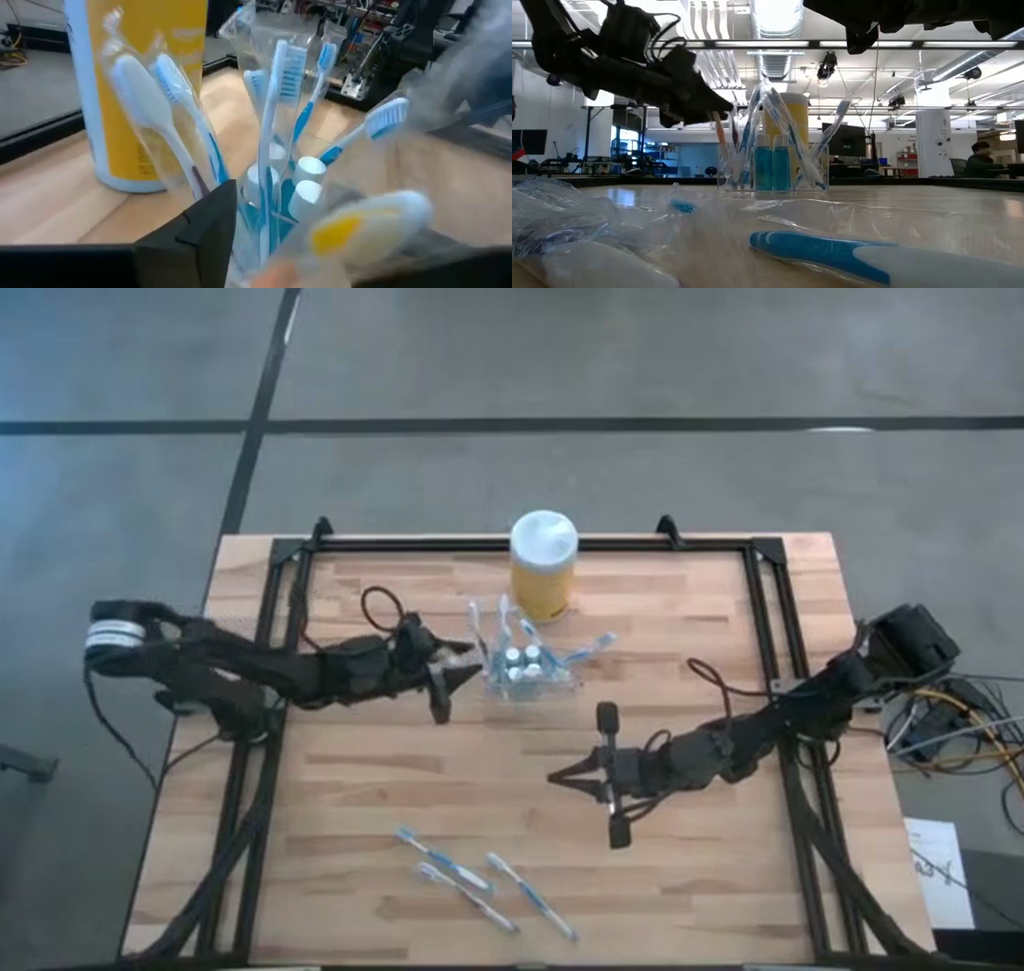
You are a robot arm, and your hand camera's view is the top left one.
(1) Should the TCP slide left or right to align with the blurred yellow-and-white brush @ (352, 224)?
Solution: Right.
